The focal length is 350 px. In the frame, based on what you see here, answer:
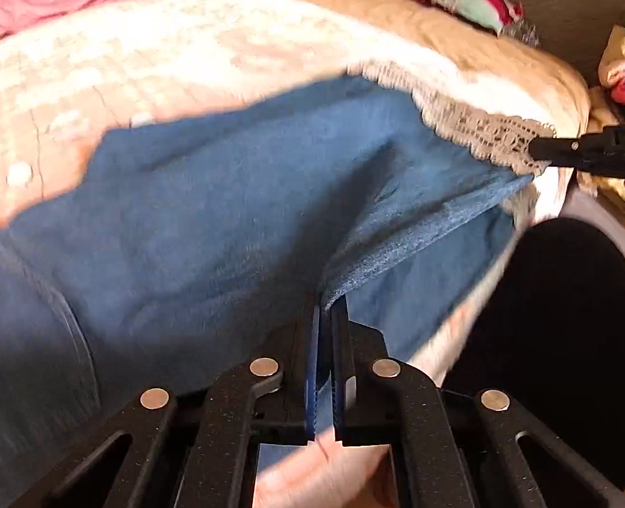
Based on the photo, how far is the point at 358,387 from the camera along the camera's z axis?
0.257 feet

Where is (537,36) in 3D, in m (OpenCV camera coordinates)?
(0.818, -0.764, 0.881)

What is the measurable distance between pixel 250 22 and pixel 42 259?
0.46 meters

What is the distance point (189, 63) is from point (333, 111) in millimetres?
198

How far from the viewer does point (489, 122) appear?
0.790 ft

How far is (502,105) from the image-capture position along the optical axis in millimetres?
359

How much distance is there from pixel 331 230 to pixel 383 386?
0.376ft

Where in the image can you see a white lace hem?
[482,127]

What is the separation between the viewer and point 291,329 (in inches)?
4.07

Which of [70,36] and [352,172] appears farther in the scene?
[70,36]

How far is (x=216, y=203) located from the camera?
182 mm

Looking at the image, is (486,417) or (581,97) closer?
(486,417)

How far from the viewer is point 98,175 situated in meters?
0.17

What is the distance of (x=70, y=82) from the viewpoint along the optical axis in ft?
0.89

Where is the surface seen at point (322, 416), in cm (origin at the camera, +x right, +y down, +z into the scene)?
(0.3, 6.2, 12.2)

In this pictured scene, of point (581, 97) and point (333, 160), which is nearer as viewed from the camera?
point (333, 160)

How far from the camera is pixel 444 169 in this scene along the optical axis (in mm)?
217

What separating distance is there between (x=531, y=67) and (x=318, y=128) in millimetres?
675
